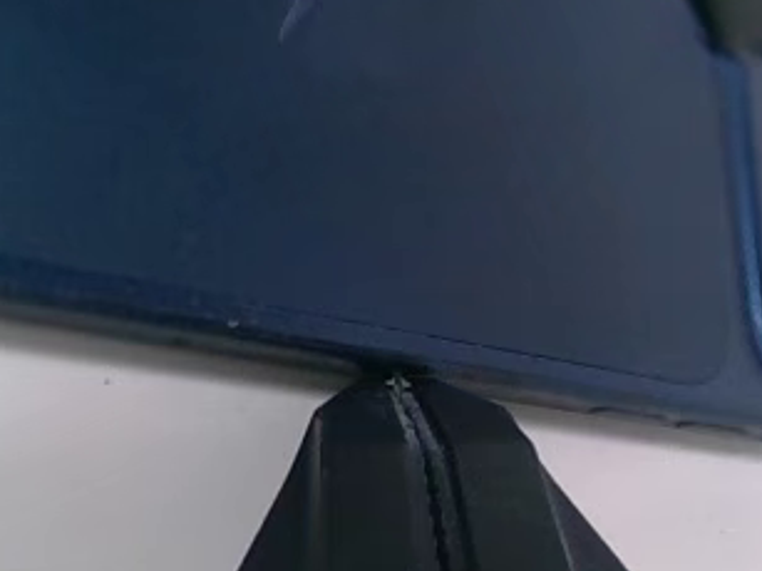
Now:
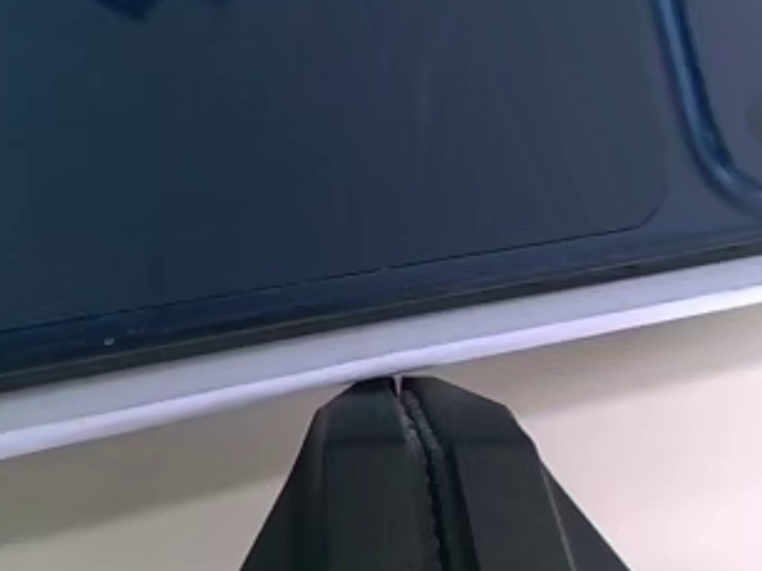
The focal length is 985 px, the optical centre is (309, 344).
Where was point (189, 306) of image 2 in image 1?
moved
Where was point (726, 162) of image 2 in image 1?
moved
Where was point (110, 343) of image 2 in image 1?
moved
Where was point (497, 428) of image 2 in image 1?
on the gripper
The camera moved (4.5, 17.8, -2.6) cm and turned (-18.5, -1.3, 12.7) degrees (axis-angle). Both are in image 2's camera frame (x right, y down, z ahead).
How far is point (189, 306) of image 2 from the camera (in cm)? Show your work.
In image 1: it moved, so can't triangulate
Depth by eye ~ 9.1 cm
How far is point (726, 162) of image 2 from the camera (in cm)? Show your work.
In image 1: it moved, so can't triangulate
Depth by eye ~ 11.5 cm
